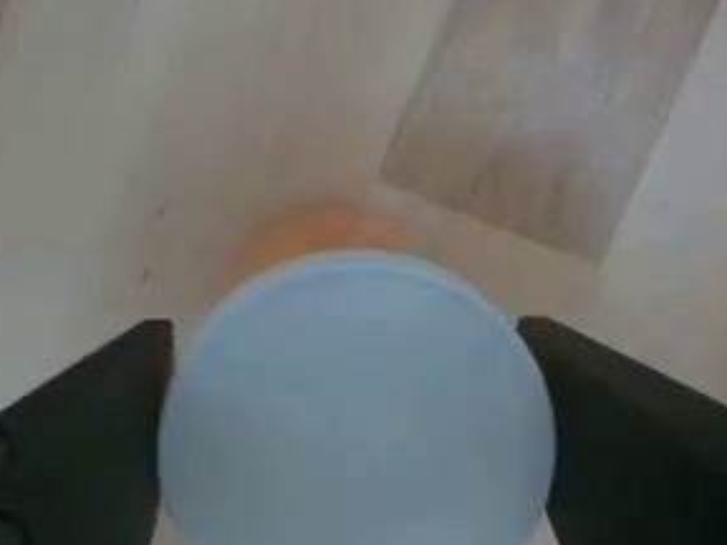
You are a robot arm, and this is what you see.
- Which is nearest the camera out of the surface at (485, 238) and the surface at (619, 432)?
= surface at (619, 432)
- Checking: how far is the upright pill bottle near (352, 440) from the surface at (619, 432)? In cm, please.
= 2.8
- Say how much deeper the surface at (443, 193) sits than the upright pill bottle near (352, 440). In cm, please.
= 6.2
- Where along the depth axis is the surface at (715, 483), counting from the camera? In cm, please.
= 7.0
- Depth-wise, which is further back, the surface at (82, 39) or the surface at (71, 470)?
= surface at (82, 39)
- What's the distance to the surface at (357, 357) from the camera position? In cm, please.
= 9.3
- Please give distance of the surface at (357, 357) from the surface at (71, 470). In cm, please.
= 3.6
